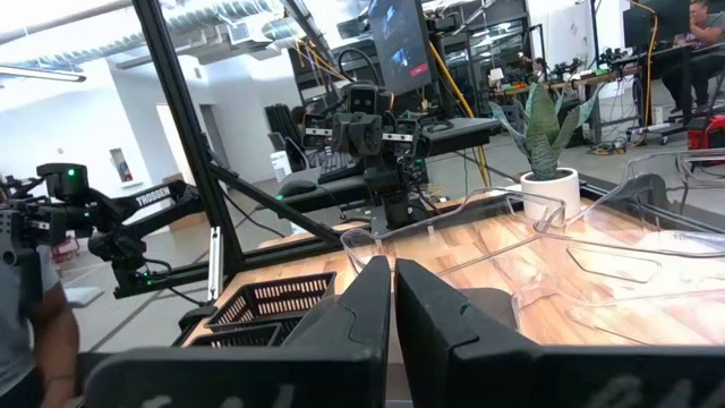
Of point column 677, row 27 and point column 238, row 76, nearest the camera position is point column 677, row 27.
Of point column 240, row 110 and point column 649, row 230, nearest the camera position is point column 649, row 230.
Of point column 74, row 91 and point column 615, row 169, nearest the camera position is point column 615, row 169.
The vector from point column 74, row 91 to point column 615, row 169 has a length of 5.5 metres.
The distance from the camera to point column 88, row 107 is 4.1 metres.
